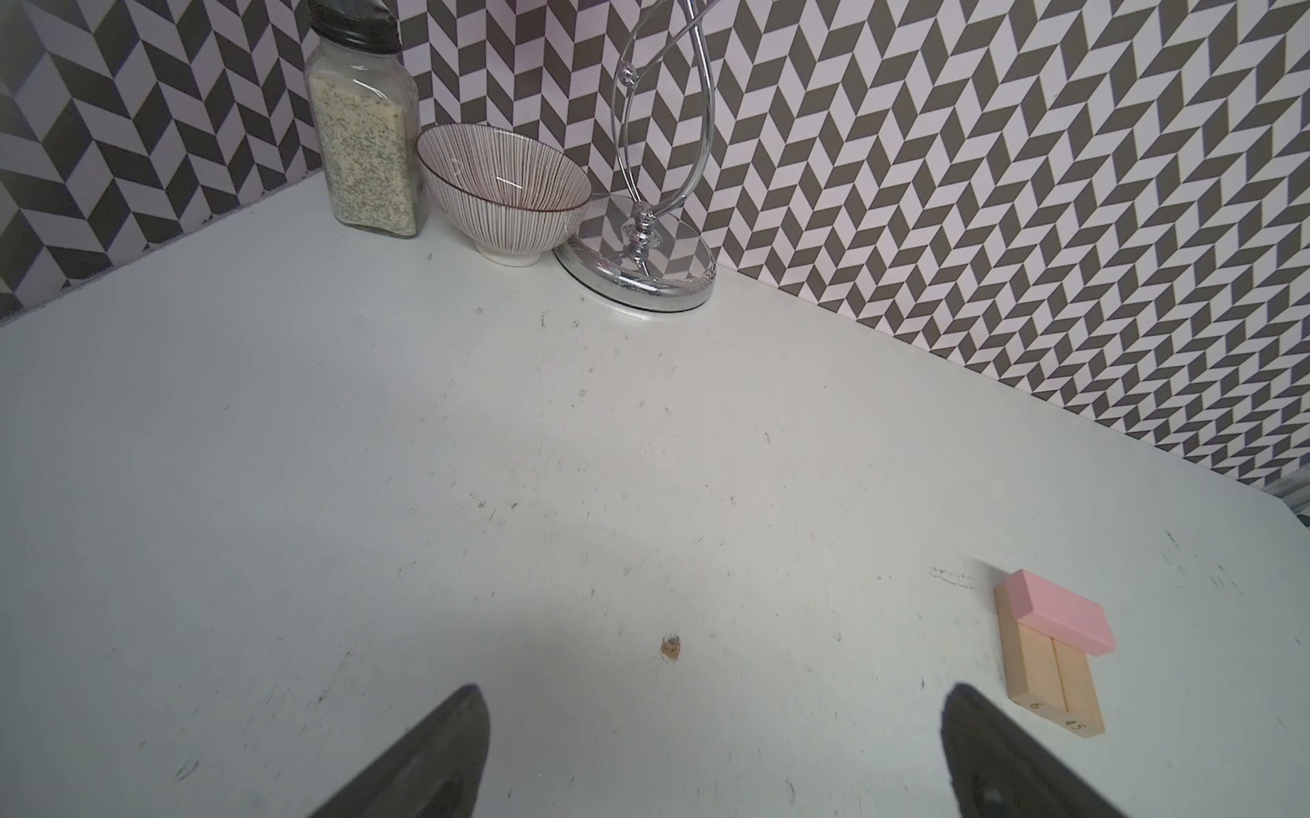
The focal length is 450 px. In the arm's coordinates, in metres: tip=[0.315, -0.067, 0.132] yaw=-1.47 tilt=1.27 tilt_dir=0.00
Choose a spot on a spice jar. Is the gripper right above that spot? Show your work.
Spice jar: at (361, 86)
Going straight down, the gripper lands at: (599, 811)
Gap right in the image ≈ -0.204 m
Gap up in the image ≈ 0.301 m
Image right, in the arm's axes = (cos(yaw), sin(yaw)) = (cos(-1.47), sin(-1.47)) = (0.101, -0.995)
Image up, in the arm's axes = (-sin(yaw), cos(yaw)) = (0.995, 0.101)
Move = gap right × image right + gap up × image up = -0.204 × (0.101, -0.995) + 0.301 × (0.995, 0.101) = (0.279, 0.233) m
Target = tip + move = (0.315, -0.067) + (0.279, 0.233) = (0.594, 0.166) m
Distance to move = √(0.279² + 0.233²) = 0.363 m
Lined up (within 0.02 m)? 0.363 ≥ 0.02, so no
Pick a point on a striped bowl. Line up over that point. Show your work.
Striped bowl: at (488, 202)
Going straight down, the gripper lands at: (599, 811)
Gap right in the image ≈ -0.127 m
Gap up in the image ≈ 0.283 m
Image right, in the arm's axes = (cos(yaw), sin(yaw)) = (cos(-1.47), sin(-1.47)) = (0.101, -0.995)
Image up, in the arm's axes = (-sin(yaw), cos(yaw)) = (0.995, 0.101)
Move = gap right × image right + gap up × image up = -0.127 × (0.101, -0.995) + 0.283 × (0.995, 0.101) = (0.269, 0.155) m
Target = tip + move = (0.315, -0.067) + (0.269, 0.155) = (0.584, 0.088) m
Distance to move = √(0.269² + 0.155²) = 0.310 m
Lined up before the move (within 0.02 m)? 0.310 ≥ 0.02, so no
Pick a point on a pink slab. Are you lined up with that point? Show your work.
Pink slab: at (1061, 615)
Going straight down, the gripper lands at: (599, 811)
Gap right in the image ≈ 0.268 m
Gap up in the image ≈ 0.100 m
Image right, in the arm's axes = (cos(yaw), sin(yaw)) = (cos(-1.47), sin(-1.47)) = (0.101, -0.995)
Image up, in the arm's axes = (-sin(yaw), cos(yaw)) = (0.995, 0.101)
Move = gap right × image right + gap up × image up = 0.268 × (0.101, -0.995) + 0.100 × (0.995, 0.101) = (0.127, -0.257) m
Target = tip + move = (0.315, -0.067) + (0.127, -0.257) = (0.442, -0.324) m
Distance to move = √(0.127² + (-0.257)²) = 0.287 m
Lined up (within 0.02 m)? 0.287 ≥ 0.02, so no
